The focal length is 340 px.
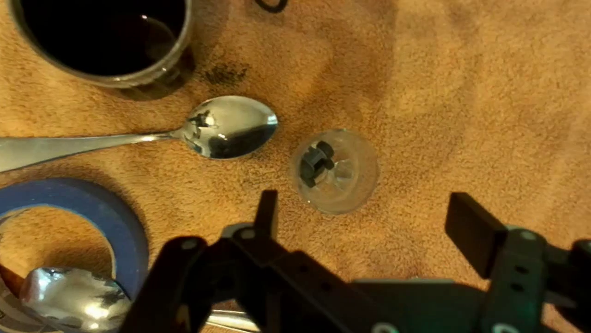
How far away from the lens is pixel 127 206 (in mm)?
231

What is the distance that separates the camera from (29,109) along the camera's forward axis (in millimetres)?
219

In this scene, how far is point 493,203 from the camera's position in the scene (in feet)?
0.95

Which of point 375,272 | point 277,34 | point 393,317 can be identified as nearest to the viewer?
point 393,317

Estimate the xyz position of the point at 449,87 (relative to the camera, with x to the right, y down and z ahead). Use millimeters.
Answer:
(125, -66, 279)

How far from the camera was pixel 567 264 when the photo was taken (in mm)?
111

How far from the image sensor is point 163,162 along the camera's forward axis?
23.6 cm

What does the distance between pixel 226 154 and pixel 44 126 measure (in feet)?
0.39

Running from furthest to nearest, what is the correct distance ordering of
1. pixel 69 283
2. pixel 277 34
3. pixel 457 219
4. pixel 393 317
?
pixel 277 34
pixel 69 283
pixel 457 219
pixel 393 317

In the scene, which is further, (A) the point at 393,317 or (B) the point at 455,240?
(B) the point at 455,240

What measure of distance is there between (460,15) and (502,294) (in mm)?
265

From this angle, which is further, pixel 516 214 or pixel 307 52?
pixel 516 214

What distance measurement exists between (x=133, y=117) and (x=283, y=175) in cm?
11.1

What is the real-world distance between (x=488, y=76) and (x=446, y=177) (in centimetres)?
9.3

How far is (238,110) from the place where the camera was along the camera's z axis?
0.23m

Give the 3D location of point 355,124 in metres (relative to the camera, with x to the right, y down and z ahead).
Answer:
(0.044, -0.034, 0.262)

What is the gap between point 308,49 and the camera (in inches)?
9.97

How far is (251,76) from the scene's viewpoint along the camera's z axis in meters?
0.24

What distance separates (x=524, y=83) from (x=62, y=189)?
35.8 cm

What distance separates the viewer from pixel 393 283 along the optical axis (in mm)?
96

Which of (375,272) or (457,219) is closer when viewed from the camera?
(457,219)

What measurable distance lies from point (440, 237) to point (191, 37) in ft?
0.79

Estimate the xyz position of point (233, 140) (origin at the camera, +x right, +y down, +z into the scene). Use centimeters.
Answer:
(-4.3, -1.8, 22.6)
